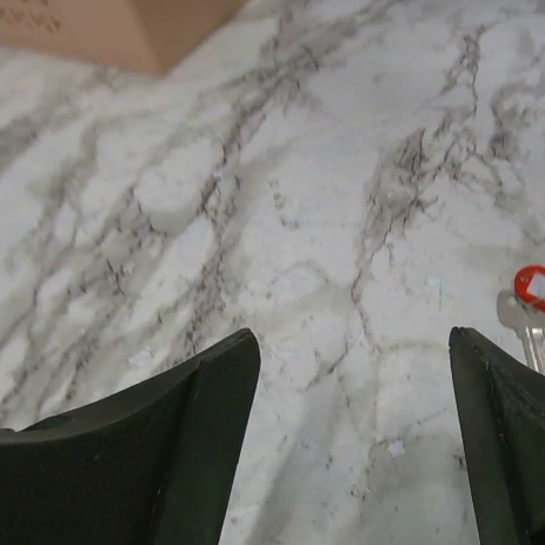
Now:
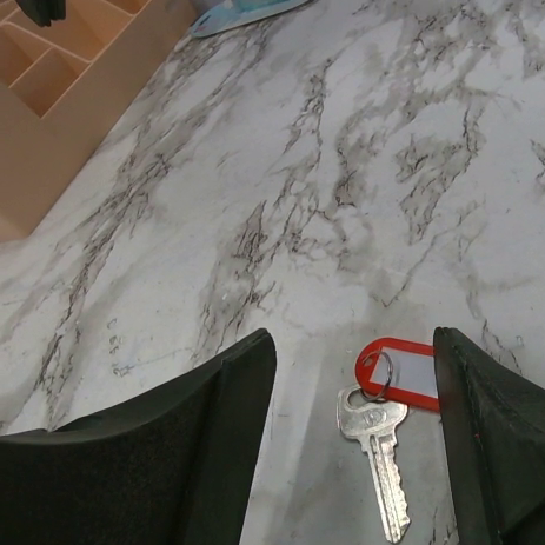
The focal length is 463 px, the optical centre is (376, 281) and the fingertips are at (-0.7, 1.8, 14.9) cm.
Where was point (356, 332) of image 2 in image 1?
[511, 255]
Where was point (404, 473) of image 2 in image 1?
out of view
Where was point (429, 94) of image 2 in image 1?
out of view
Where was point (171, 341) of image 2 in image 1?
[339, 215]
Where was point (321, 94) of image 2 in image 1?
[476, 55]
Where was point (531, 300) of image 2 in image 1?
out of view
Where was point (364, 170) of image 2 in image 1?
[517, 134]
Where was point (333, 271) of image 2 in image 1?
[491, 205]
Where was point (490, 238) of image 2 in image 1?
out of view
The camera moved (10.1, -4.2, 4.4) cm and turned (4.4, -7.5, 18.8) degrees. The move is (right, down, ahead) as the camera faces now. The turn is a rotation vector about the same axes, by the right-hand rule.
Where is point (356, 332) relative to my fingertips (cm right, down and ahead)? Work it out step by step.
Match in image 1: (511, 255)
Lens distortion: small
Corrected for the turn = (511, 255) rotated by (-4.4, 7.5, -18.8) degrees = (567, 236)
Shift in x = 567 - 356 = 211 px
Pixels from centre = 567 - 376 = 191 px
Depth = (focal length * move right - pixels from centre * move ahead) / shift = (463 * 10.1 - 191 * 4.4) / 211 = (4676.3 - 840.4) / 211 = 3835.9 / 211 = 18.2 cm
Right of the camera = (x - centre x) * depth / focal length = (356 - 376) * 18.2 / 463 = -0.8 cm
Down from the camera = (y - centre y) * depth / focal length = (332 - 281) * 18.2 / 463 = 2.0 cm
Offset = (right, down, depth) - fingertips = (-0.8, 2.0, 18.2) - (-0.7, 1.8, 14.9) = (-0.1, 0.2, 3.3) cm
Between the fingers? no
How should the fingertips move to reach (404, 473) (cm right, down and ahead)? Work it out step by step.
Match in image 1: out of view, so can't triangulate
Depth ≈ 14.3 cm
Right of the camera = (x - centre x) * depth / focal length = (404 - 376) * 14.3 / 463 = 0.9 cm
Down from the camera = (y - centre y) * depth / focal length = (473 - 281) * 14.3 / 463 = 5.9 cm
Offset = (right, down, depth) - fingertips = (0.9, 5.9, 14.3) - (-0.7, 1.8, 14.9) = (1.6, 4.1, -0.6) cm
Between the fingers? no
